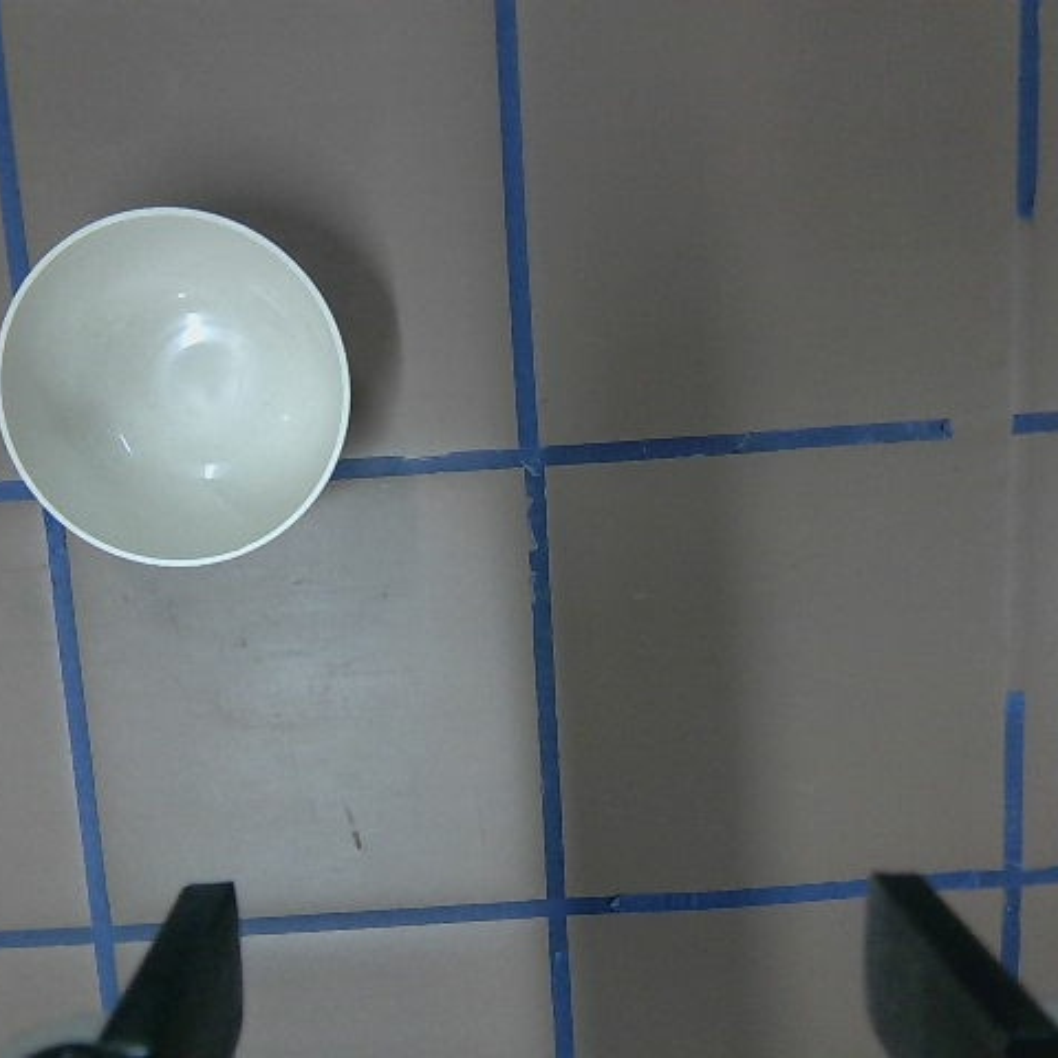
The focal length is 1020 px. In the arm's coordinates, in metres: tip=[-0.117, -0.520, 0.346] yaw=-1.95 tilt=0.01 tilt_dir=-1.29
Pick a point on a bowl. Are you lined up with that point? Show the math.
Bowl: pixel (175, 364)
Where the gripper would land: (491, 572)
Error right in the image ≈ -0.151 m
Error up in the image ≈ 0.106 m
Image right, in the arm's axes = (cos(yaw), sin(yaw)) = (cos(-1.95), sin(-1.95)) = (-0.370, -0.929)
Image up, in the arm's axes = (-sin(yaw), cos(yaw)) = (0.929, -0.370)
Move = error right × image right + error up × image up = -0.151 × (-0.370, -0.929) + 0.106 × (0.929, -0.370) = (0.154, 0.101) m
Goal = tip + move = (-0.117, -0.520) + (0.154, 0.101) = (0.037, -0.419) m
Distance to move = √(0.154² + 0.101²) = 0.184 m
Lined up (within 0.02 m)? 0.184 ≥ 0.02, so no
